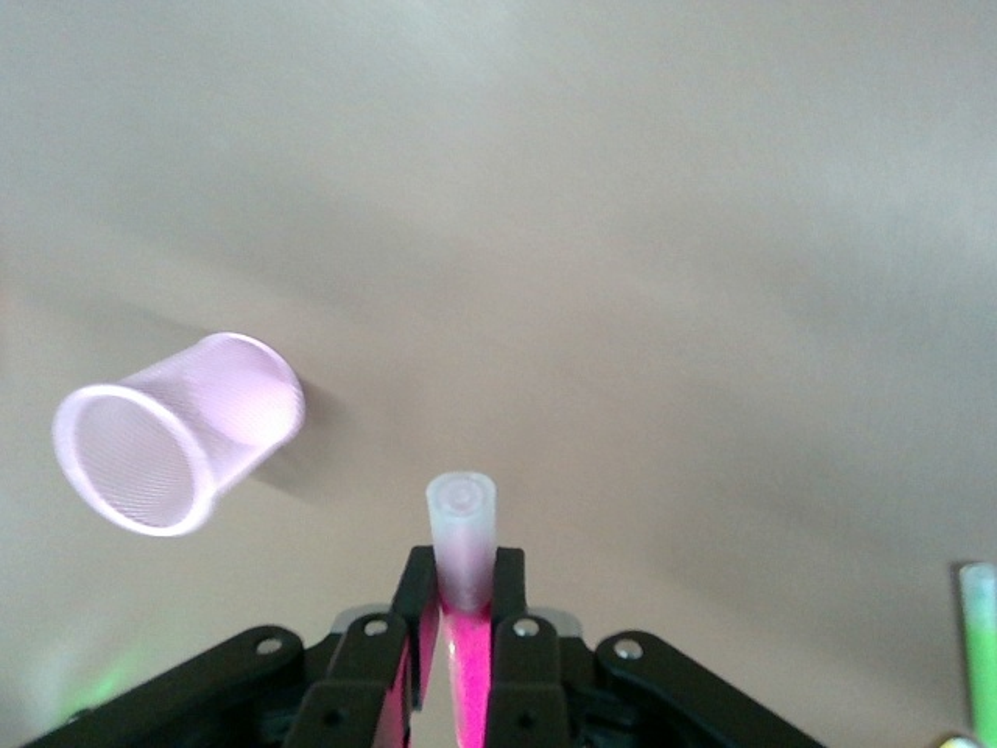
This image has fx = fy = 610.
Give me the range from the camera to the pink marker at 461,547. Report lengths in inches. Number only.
5.7
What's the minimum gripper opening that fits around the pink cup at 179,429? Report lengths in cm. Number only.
8.2
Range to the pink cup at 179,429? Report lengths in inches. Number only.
11.9
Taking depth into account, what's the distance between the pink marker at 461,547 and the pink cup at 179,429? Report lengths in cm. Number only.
22.0
